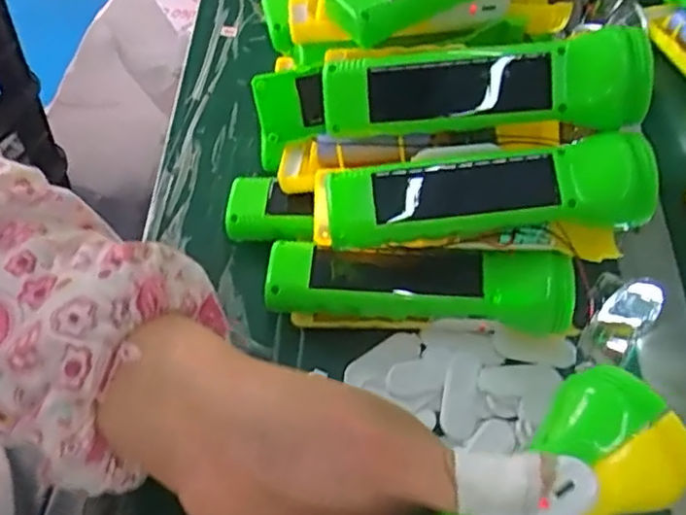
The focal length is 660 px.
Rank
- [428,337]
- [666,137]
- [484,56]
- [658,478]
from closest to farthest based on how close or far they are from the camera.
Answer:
[658,478]
[484,56]
[428,337]
[666,137]

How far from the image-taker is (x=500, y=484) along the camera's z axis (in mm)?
208

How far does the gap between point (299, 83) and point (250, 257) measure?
10.7cm

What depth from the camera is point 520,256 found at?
354mm

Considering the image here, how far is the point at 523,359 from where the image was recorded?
37.0 cm

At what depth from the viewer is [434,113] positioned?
335 mm

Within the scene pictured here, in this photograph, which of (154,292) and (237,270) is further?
(237,270)

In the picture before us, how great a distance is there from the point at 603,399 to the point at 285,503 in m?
0.12

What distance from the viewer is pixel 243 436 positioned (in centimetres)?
21.7

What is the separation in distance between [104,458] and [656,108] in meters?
0.48

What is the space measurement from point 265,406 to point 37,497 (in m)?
0.27

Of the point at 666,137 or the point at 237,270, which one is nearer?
the point at 237,270

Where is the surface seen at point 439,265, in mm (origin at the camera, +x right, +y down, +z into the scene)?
(54, 5, 367)

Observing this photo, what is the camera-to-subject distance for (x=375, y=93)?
1.106 ft

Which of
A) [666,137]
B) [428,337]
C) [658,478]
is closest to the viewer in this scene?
[658,478]

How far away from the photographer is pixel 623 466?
0.736 feet

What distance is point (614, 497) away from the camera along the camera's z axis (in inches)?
8.94

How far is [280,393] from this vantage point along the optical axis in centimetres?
22.4

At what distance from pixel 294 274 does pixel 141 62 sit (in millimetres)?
550

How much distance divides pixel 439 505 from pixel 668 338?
0.24 meters

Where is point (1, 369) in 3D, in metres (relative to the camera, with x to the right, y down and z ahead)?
(-0.137, 0.045, 0.265)

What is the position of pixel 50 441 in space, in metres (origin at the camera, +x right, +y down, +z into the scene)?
(-0.103, 0.064, 0.231)

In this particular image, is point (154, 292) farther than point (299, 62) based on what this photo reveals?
No
